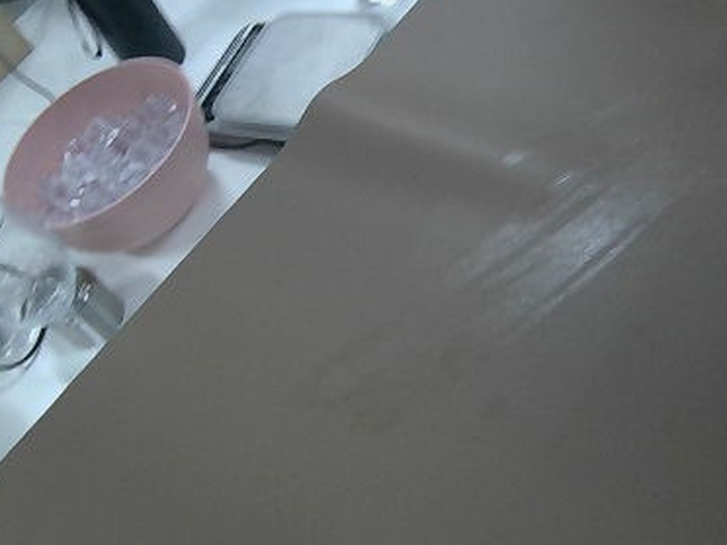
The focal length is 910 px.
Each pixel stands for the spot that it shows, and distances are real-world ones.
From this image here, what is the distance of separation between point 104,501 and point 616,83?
0.436m

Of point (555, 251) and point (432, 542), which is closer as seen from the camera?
point (432, 542)

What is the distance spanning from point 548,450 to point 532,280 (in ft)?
0.370

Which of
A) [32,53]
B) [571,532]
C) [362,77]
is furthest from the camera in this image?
[32,53]

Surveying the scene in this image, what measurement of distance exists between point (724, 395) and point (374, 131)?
0.321 meters

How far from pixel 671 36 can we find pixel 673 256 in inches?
7.35

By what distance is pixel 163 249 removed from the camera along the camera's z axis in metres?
0.831

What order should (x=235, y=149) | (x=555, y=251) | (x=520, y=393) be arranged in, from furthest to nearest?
1. (x=235, y=149)
2. (x=555, y=251)
3. (x=520, y=393)

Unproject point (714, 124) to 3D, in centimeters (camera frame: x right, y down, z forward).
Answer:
(22.1, -9.3, 56.9)

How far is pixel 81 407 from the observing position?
63.0 cm

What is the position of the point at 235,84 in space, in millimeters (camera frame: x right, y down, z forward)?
(-126, -185, 900)

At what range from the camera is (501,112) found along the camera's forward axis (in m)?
0.643

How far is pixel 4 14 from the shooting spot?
1.114m

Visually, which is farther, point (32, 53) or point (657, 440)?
point (32, 53)

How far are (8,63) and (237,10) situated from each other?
0.315m

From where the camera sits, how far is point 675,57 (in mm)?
613

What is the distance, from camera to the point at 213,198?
849mm

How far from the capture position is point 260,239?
660 mm

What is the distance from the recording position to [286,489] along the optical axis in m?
0.533

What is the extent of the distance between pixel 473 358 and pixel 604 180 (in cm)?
14.6

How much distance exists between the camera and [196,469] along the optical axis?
56.5 centimetres

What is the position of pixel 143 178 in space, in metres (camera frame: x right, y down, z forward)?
(-0.197, -0.084, 0.822)

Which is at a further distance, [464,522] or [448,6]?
[448,6]
